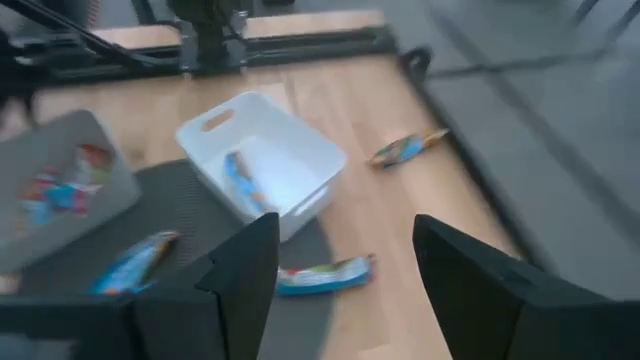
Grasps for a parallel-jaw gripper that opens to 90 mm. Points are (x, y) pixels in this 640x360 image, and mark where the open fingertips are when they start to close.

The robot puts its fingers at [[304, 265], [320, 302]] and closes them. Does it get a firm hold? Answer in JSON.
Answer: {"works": true}

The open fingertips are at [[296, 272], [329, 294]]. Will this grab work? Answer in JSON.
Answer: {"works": false, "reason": "too_narrow"}

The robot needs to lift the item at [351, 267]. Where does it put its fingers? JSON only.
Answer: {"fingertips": [[310, 254], [324, 311]]}

